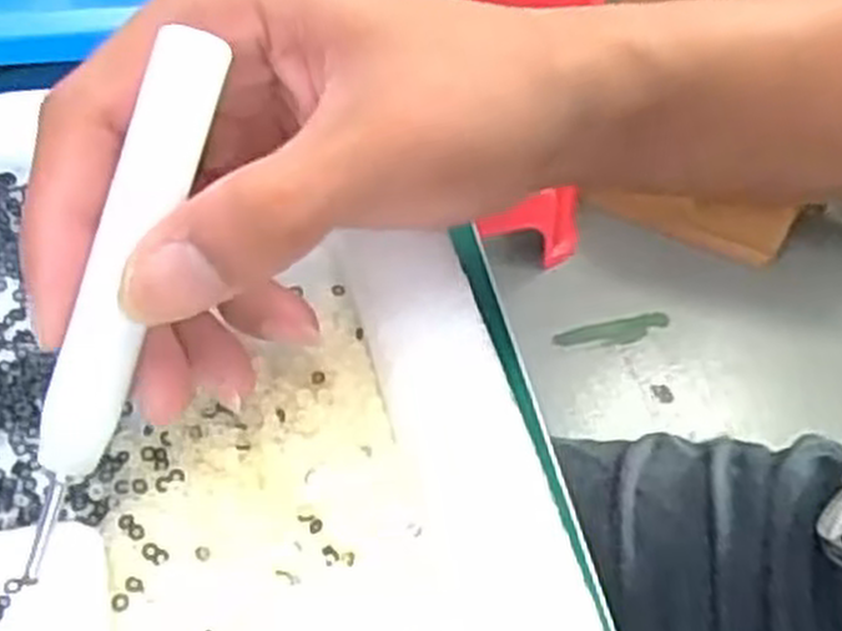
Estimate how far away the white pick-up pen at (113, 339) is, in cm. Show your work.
Opposite edges: (201, 29), (28, 579)
Physical span parallel to the image plane ~ 12.0 cm
Span in the image = sqrt((201 - 28)**2 + (579 - 29)**2) = 577 px
Focal length ~ 980 px
Distance = focal length * physical span / span in the image = 980 * 12.0 / 577 = 20.4 cm
